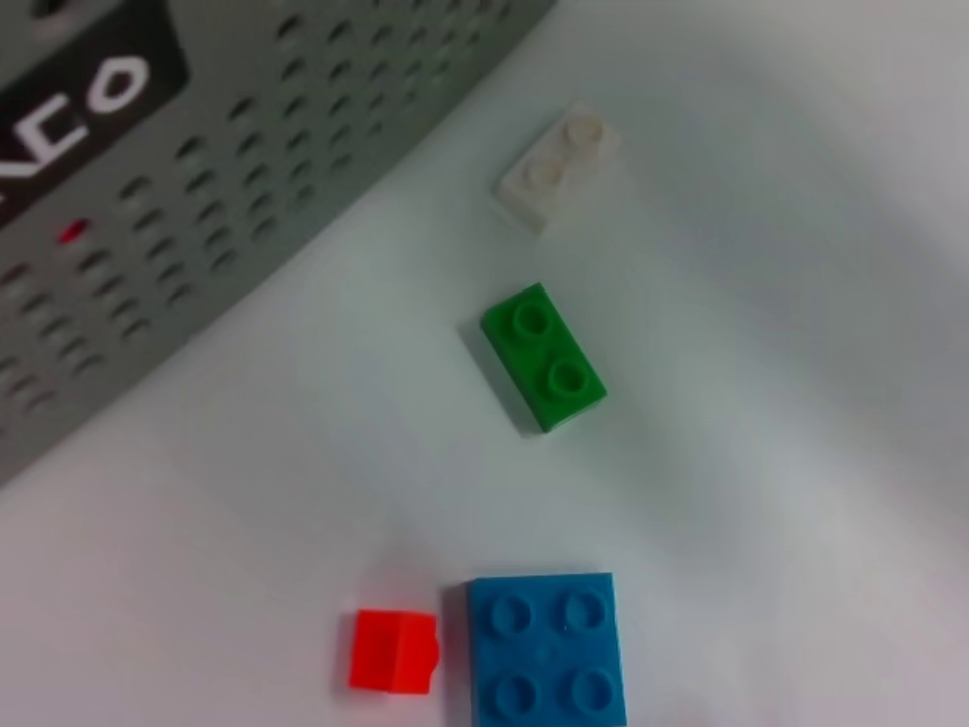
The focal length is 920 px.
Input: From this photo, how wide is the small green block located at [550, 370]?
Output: Probably around 1.7 centimeters.
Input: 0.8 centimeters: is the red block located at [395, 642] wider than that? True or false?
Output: true
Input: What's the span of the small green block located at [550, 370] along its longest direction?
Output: Roughly 3.1 centimeters at its longest.
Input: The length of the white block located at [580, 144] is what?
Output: close to 3.2 centimeters
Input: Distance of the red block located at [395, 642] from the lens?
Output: About 18.3 centimeters.
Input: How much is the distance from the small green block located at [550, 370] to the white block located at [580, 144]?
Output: I'd say 5.8 centimeters.
